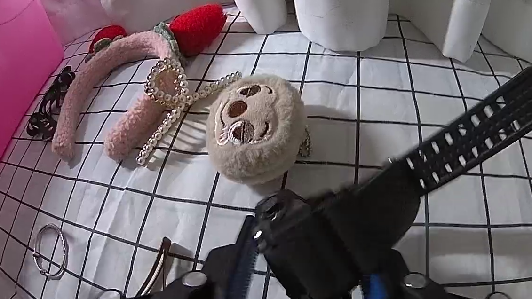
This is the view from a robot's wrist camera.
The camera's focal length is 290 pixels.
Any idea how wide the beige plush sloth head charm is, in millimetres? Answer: about 61mm
